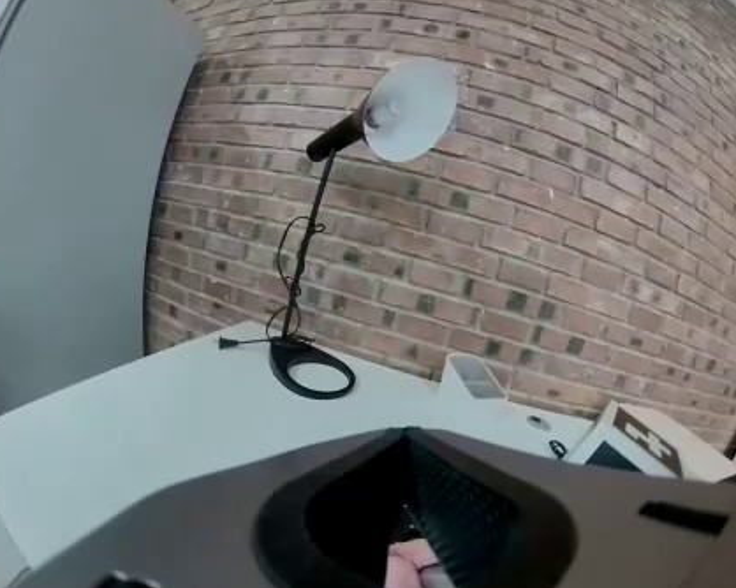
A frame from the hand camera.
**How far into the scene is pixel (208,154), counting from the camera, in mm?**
About 632 millimeters.

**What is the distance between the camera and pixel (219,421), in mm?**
About 309 millimeters.

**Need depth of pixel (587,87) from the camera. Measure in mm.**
About 398 millimeters.

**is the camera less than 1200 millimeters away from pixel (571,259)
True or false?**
True.

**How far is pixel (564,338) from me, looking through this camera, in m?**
About 0.497 meters.

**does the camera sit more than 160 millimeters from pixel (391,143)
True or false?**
True.

